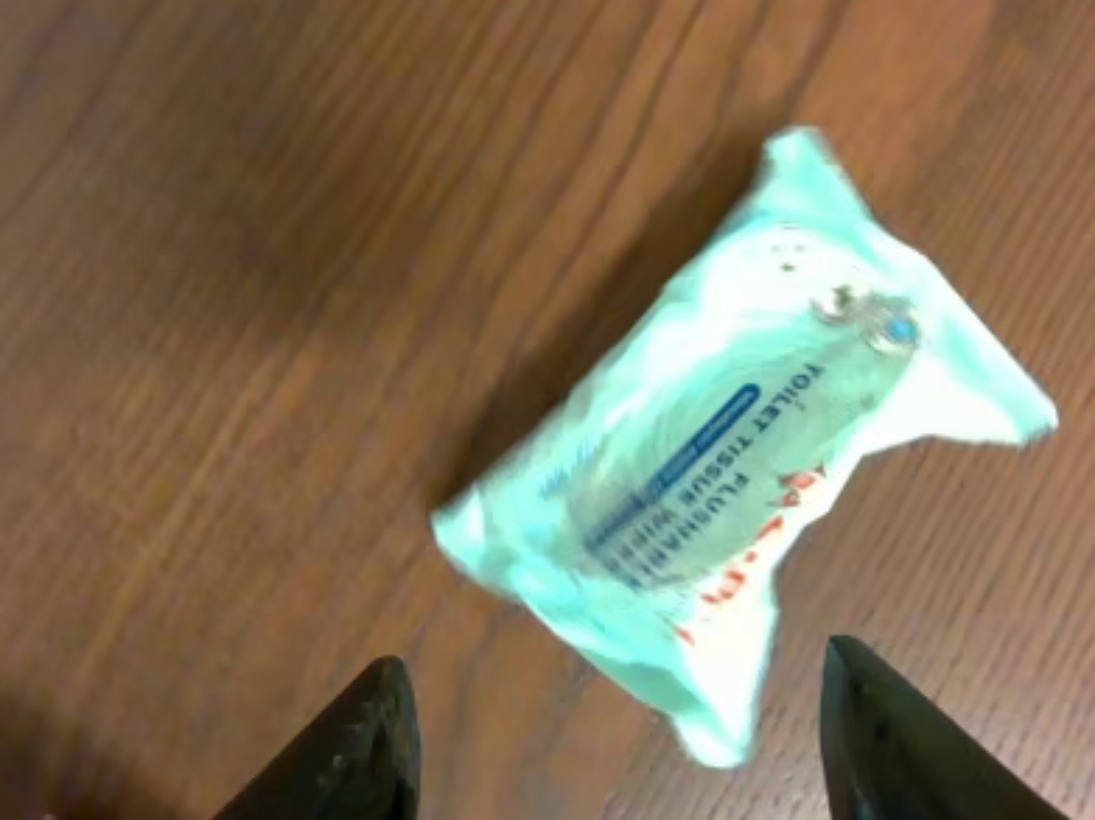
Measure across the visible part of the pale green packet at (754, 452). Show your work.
Actual size ≈ 11.8 cm
Endpoints: (575, 646), (929, 264)
Size in the image = √((929 − 575)² + (646 − 264)²) = 521 px
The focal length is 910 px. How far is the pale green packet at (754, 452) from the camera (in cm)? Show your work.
Depth = focal length × actual size ÷ size in the image = 910 × 11.8 ÷ 521 = 20.6 cm
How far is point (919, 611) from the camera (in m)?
0.219
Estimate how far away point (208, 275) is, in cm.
22.1
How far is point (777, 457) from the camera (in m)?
0.183
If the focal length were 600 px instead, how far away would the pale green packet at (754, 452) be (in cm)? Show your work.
Depth = focal length × actual size ÷ size in the image = 600 × 11.8 ÷ 521 = 13.6 cm
